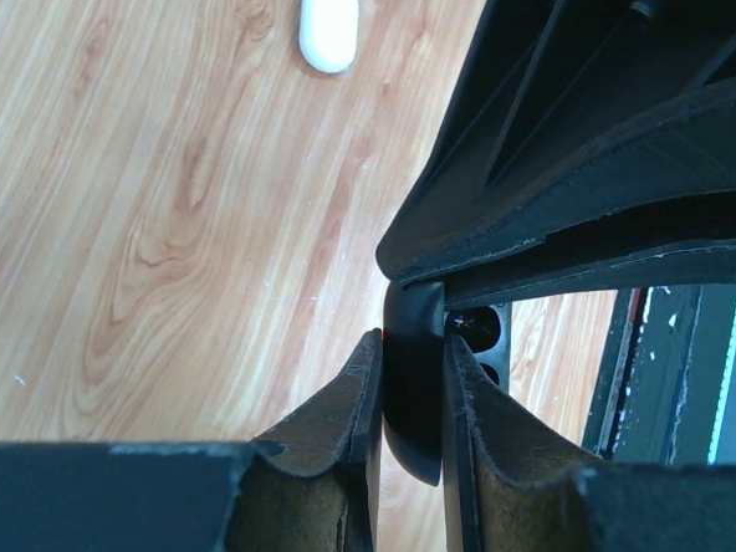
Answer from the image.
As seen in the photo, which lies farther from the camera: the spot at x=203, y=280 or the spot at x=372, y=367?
the spot at x=203, y=280

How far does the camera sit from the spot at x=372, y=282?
approx. 39.8 centimetres

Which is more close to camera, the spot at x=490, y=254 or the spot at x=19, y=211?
the spot at x=490, y=254

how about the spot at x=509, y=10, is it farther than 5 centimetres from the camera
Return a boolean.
true

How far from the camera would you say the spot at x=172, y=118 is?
approx. 36.1 centimetres

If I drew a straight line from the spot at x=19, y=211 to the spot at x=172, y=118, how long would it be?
approx. 10.4 centimetres

